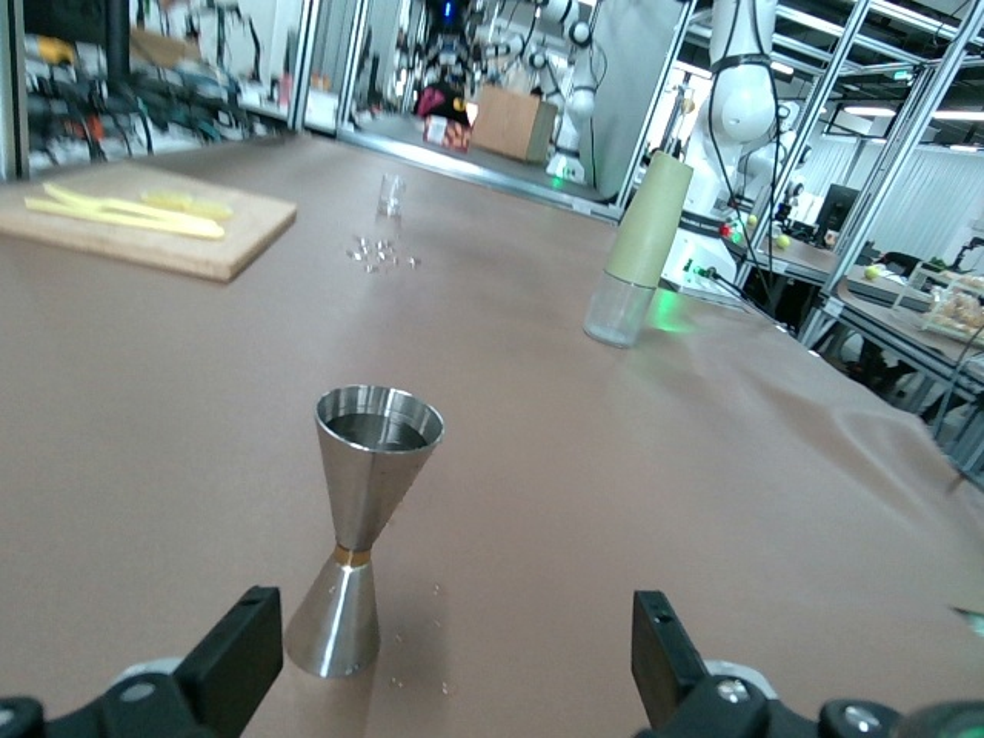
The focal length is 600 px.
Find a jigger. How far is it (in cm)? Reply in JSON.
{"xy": [377, 431], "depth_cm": 23.0}
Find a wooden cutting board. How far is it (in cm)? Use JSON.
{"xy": [262, 219], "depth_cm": 76.8}
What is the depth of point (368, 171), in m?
1.497
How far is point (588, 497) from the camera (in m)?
0.424
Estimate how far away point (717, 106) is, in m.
1.065
